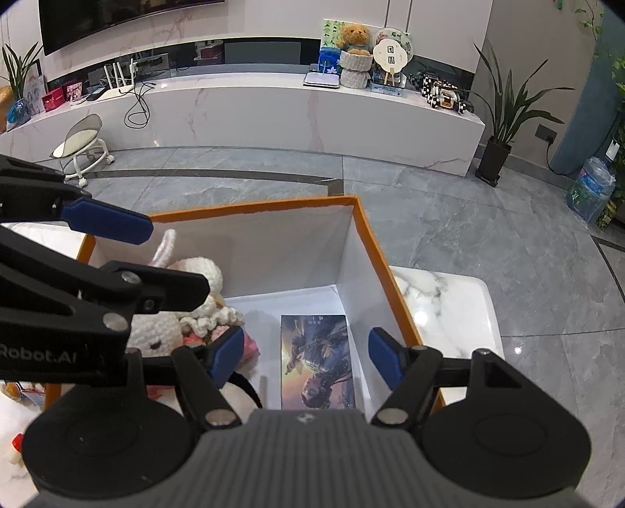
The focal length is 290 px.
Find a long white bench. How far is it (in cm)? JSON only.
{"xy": [274, 110], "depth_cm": 111.7}
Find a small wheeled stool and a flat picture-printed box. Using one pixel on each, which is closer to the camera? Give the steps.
Small wheeled stool: at (82, 145), depth ≈ 98.6 cm
Flat picture-printed box: at (316, 352), depth ≈ 22.8 cm
Depths: 22.8 < 98.6
Closer: flat picture-printed box
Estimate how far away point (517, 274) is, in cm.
88.4
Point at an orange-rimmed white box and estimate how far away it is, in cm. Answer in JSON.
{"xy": [250, 209], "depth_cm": 20.6}
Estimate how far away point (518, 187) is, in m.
1.306
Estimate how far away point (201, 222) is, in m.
0.204
